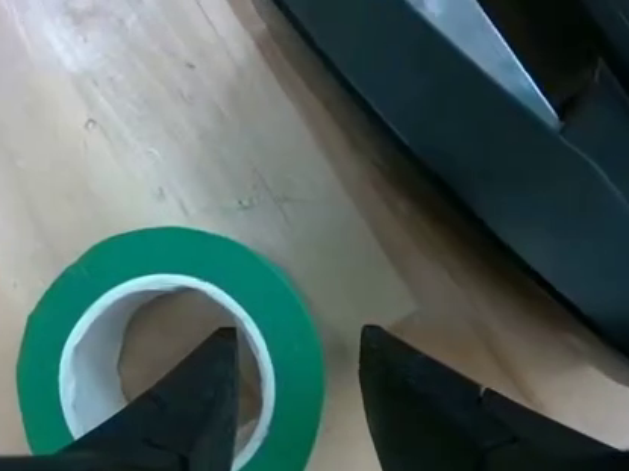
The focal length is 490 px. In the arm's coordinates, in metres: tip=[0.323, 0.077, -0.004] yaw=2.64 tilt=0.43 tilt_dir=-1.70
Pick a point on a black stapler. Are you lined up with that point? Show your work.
Black stapler: at (538, 180)
Where the gripper would land: (310, 356)
Offset right in the image ~ 0.043 m
Offset up in the image ~ 0.035 m
Image right, in the arm's axes = (cos(yaw), sin(yaw)) = (cos(2.64), sin(2.64)) = (-0.877, 0.481)
Image up, in the arm's axes = (-sin(yaw), cos(yaw)) = (-0.481, -0.877)
Move = offset right * image right + offset up * image up = 0.043 * (-0.877, 0.481) + 0.035 * (-0.481, -0.877) = (-0.055, -0.010) m
Goal = tip + move = (0.323, 0.077) + (-0.055, -0.010) = (0.268, 0.067) m
Length of the move = sqrt((-0.055)**2 + (-0.010)**2) = 0.056 m
Lined up (within 0.02 m)? 0.056 >= 0.02, so no
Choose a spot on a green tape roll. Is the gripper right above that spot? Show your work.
Green tape roll: at (59, 341)
Where the gripper would land: (310, 356)
Offset right in the image ~ -0.051 m
Offset up in the image ~ 0.003 m
Image right, in the arm's axes = (cos(yaw), sin(yaw)) = (cos(2.64), sin(2.64)) = (-0.877, 0.481)
Image up, in the arm's axes = (-sin(yaw), cos(yaw)) = (-0.481, -0.877)
Move = offset right * image right + offset up * image up = -0.051 * (-0.877, 0.481) + 0.003 * (-0.481, -0.877) = (0.043, -0.027) m
Goal = tip + move = (0.323, 0.077) + (0.043, -0.027) = (0.366, 0.050) m
Length of the move = sqrt(0.043**2 + (-0.027)**2) = 0.051 m
Lined up (within 0.02 m)? 0.051 >= 0.02, so no
